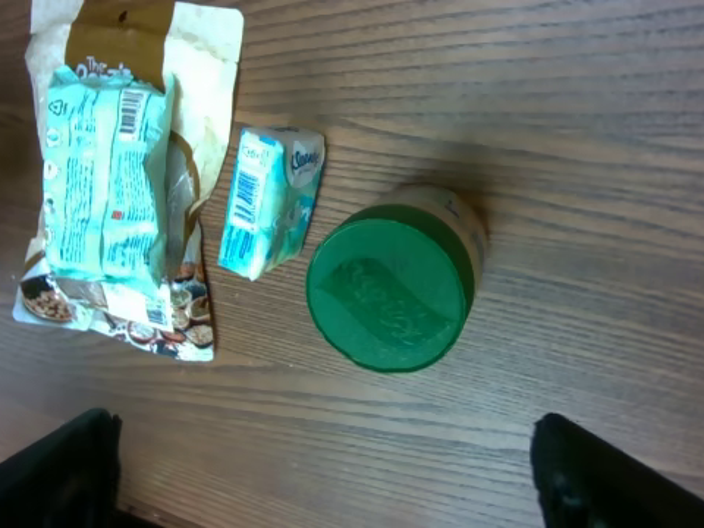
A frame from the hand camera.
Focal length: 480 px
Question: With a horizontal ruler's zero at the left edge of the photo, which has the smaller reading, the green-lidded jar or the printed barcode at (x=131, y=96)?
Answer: The printed barcode

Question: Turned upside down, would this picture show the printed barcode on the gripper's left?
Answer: No

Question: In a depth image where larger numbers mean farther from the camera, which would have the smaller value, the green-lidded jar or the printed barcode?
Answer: The green-lidded jar

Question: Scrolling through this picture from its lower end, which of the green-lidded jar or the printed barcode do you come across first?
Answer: The green-lidded jar

